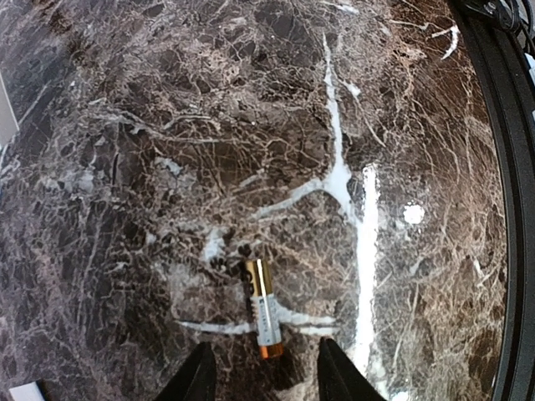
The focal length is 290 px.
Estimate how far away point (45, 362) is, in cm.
11.3
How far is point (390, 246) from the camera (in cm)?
12.8
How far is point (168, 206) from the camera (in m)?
0.13
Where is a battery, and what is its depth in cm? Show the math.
Pixel: (257, 269)
Opposite edges: (252, 310), (276, 306)
Apparent size = √((276 - 252)² + (310 - 306)²) = 24 px
Real size ≈ 1.1 cm
Distance from the camera = focal length × real size / apparent size = 290 × 1.1 / 24 = 13.3 cm
